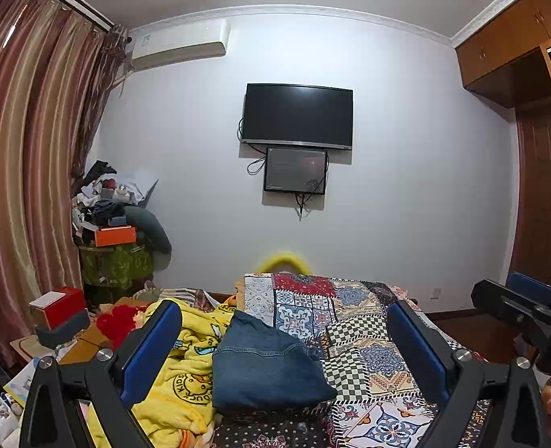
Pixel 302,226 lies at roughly 1.667 meters from the camera.
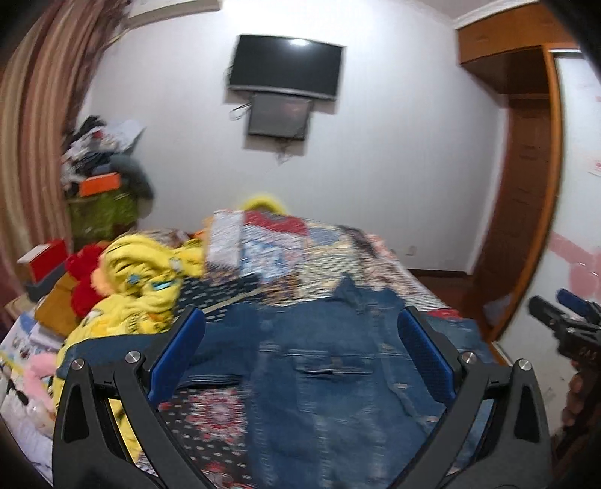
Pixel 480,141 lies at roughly 1.507 meters from the camera.
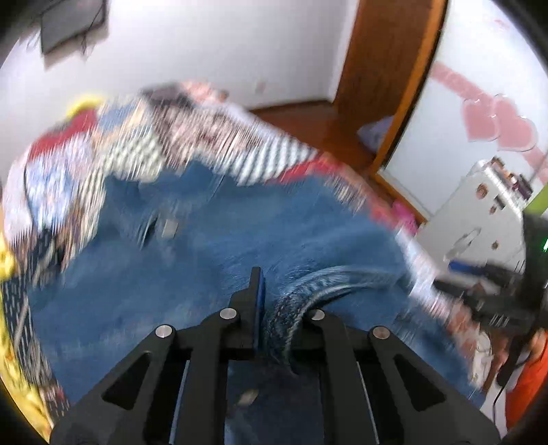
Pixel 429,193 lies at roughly 0.932 meters from the camera.
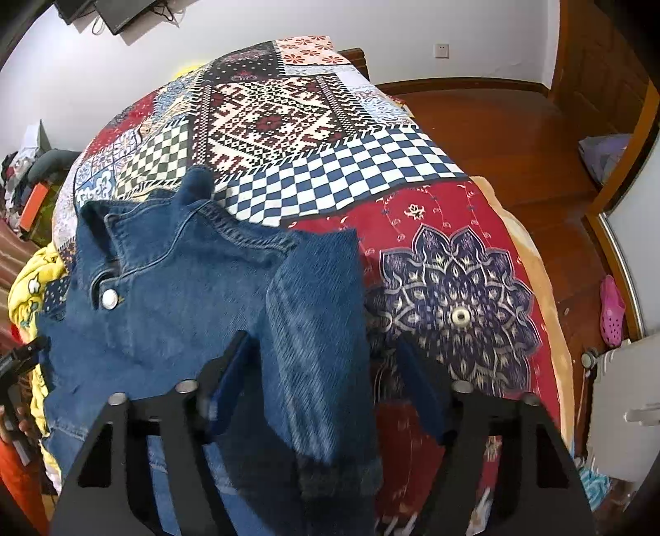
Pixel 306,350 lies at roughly 0.086 meters from the camera.
